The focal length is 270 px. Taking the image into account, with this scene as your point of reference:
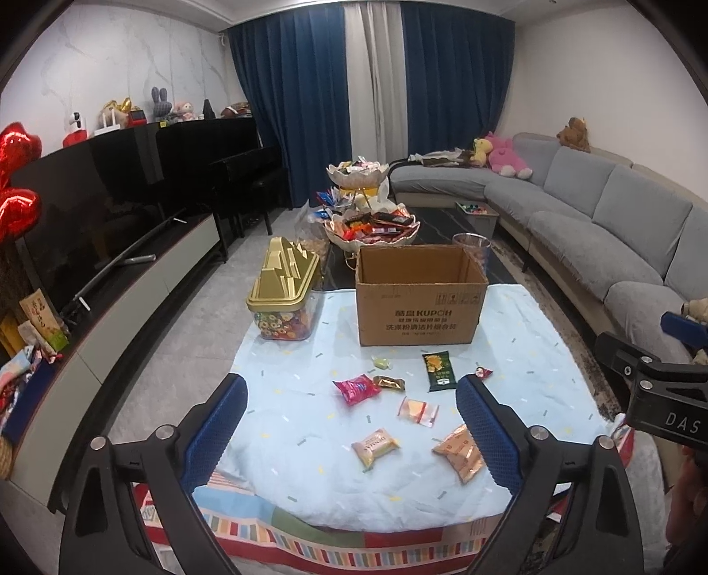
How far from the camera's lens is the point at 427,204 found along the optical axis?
1.98 metres

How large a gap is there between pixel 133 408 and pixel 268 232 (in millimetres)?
1740

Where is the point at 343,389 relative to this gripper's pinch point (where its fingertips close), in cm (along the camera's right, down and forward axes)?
(-1.2, 10.7, 28.7)

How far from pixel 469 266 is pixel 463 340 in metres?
0.15

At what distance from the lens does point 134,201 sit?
3.758 feet

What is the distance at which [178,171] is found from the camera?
4.739 ft

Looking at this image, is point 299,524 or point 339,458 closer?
point 299,524

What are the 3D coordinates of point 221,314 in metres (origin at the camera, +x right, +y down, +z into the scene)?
(-0.690, 0.072, 1.340)

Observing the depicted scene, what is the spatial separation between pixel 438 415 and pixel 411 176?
6.347 feet

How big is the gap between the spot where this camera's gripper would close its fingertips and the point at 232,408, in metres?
0.06

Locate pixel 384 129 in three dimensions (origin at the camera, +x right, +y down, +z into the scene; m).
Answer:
(0.329, -1.679, 2.287)

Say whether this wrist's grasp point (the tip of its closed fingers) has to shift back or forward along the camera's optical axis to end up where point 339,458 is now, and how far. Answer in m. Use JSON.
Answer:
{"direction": "forward", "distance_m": 0.219}

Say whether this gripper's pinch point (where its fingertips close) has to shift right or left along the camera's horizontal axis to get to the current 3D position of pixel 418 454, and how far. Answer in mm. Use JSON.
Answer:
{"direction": "right", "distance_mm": 99}

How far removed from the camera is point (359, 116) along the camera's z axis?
7.241 feet

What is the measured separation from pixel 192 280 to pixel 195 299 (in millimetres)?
180

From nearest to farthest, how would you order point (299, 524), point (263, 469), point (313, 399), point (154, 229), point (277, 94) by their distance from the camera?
1. point (299, 524)
2. point (263, 469)
3. point (313, 399)
4. point (154, 229)
5. point (277, 94)

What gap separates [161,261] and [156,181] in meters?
0.67

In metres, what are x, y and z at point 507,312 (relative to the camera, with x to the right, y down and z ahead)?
(0.374, 0.028, 0.574)

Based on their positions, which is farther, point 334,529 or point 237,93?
point 237,93

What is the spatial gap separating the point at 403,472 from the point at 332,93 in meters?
2.86

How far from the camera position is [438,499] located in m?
0.28

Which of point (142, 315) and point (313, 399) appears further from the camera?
point (142, 315)

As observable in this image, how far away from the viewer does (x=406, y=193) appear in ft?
6.48

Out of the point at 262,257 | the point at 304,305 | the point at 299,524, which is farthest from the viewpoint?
the point at 262,257

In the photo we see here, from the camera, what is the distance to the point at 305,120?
2.23 m

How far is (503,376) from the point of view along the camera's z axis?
0.43 m

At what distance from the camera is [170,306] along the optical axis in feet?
4.12
